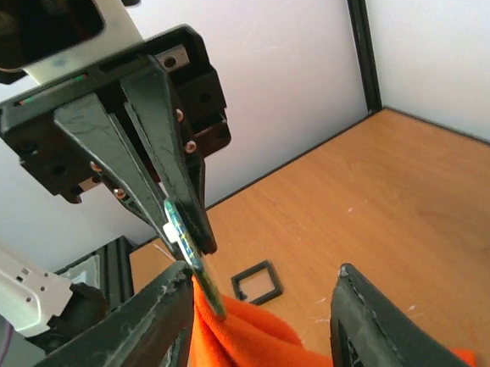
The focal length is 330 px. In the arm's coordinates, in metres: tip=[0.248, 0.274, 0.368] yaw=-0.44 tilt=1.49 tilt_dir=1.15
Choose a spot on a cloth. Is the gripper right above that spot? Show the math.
Cloth: pixel (253, 337)
Going straight down, the gripper lands: below the picture
Gap right in the picture ≈ -0.011 m
Gap up in the picture ≈ -0.003 m
Picture right, in the arm's axes = (cos(yaw), sin(yaw)) = (cos(-0.44), sin(-0.44)) = (0.905, -0.426)
Picture up, in the arm's axes = (-sin(yaw), cos(yaw)) = (0.426, 0.905)
Move = gap right · picture right + gap up · picture up = -0.011 · (0.905, -0.426) + (-0.003) · (0.426, 0.905) = (-0.011, 0.002) m
New position = tip + move = (0.248, 0.274) + (-0.011, 0.002) = (0.237, 0.276) m
Distance to move = √((-0.011)² + 0.002²) = 0.011 m
Lined up (within 0.02 m)? 0.011 < 0.02, so yes
